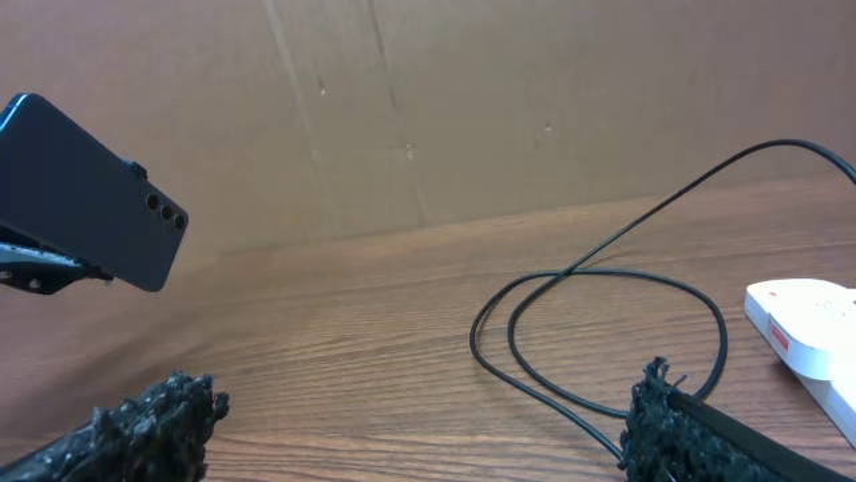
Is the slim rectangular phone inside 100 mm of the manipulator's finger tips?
No
